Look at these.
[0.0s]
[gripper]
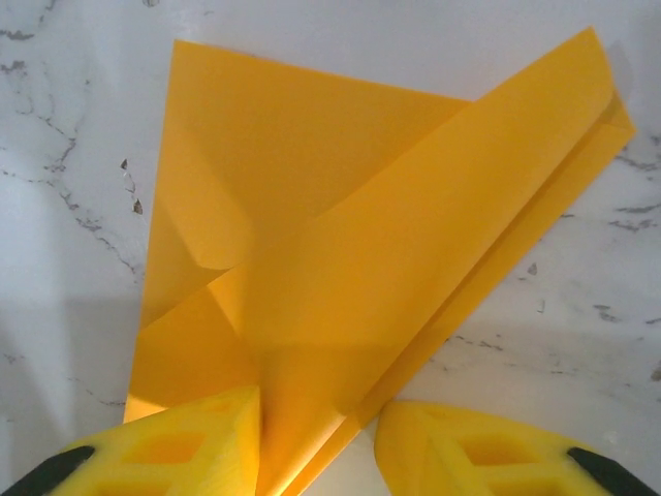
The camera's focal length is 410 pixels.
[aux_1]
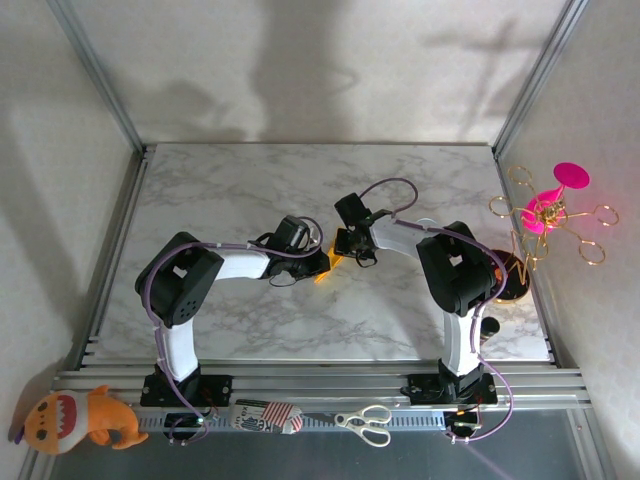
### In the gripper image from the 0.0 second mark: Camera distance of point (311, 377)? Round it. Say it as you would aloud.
Three inches

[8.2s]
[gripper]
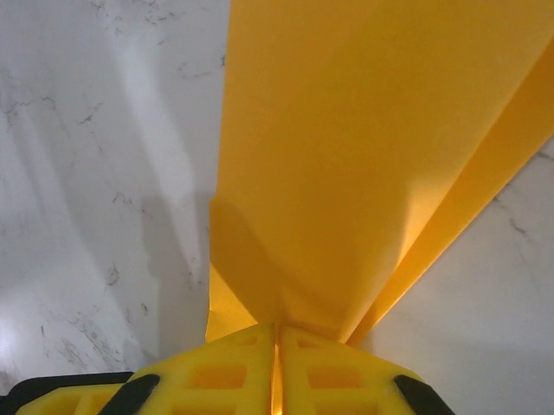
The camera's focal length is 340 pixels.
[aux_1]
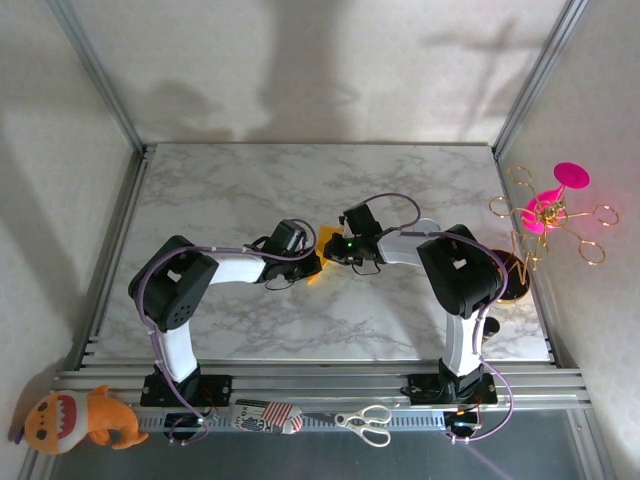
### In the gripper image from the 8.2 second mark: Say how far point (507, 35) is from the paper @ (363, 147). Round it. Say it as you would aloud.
One inch

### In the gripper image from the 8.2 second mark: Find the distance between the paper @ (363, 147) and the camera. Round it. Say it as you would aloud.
Three inches

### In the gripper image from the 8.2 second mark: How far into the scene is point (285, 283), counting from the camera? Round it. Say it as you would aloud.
Three inches

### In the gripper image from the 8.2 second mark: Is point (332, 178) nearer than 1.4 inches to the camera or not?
No

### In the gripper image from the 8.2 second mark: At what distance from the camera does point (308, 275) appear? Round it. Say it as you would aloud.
Three inches

